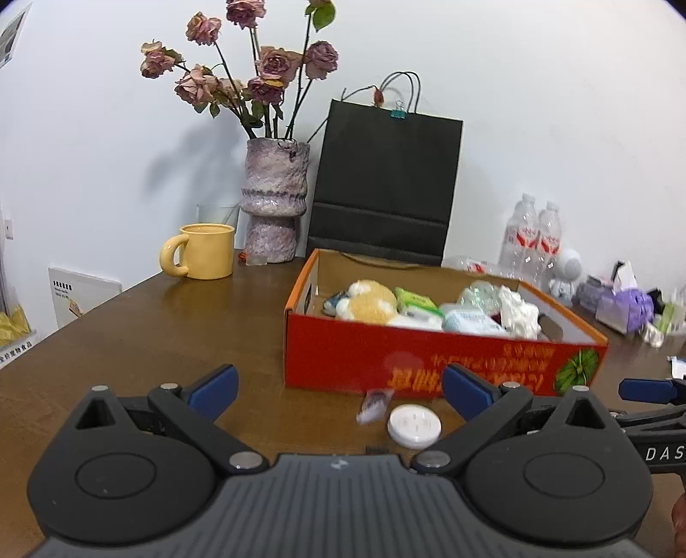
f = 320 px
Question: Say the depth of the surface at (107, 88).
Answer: 619 mm

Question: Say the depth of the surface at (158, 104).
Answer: 639 mm

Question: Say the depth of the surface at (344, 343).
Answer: 244 mm

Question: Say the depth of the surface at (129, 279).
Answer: 794 mm

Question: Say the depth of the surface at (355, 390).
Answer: 262 mm

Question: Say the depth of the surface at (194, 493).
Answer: 45 mm

